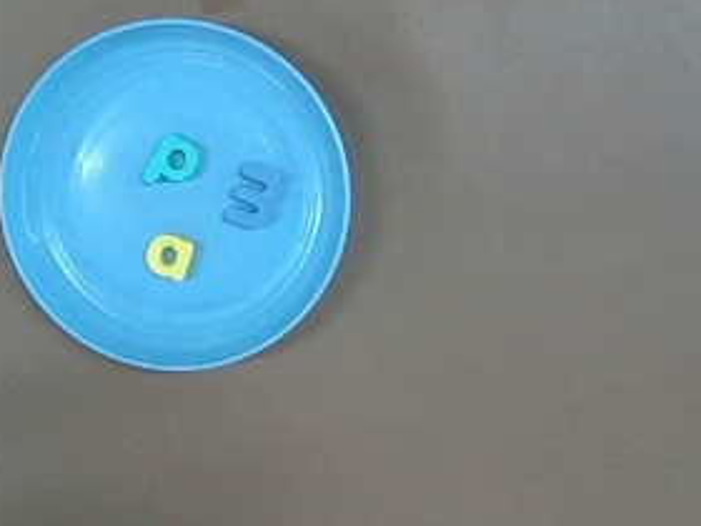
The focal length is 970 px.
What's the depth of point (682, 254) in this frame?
In camera coordinates, point (682, 254) has a depth of 0.578 m.
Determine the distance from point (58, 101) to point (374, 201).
Point (374, 201) lies at a distance from point (58, 101) of about 0.189 m.
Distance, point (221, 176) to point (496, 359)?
The Euclidean distance from point (221, 176) to point (496, 359) measures 0.196 m.
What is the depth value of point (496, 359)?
Seen from the camera, point (496, 359) lies at a depth of 0.583 m.
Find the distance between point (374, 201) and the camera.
The distance between the lens and point (374, 201) is 0.572 m.
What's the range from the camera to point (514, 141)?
From where the picture was taken, point (514, 141) is about 0.570 m away.
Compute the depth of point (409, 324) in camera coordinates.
The distance from the camera to point (409, 324) is 0.580 m.
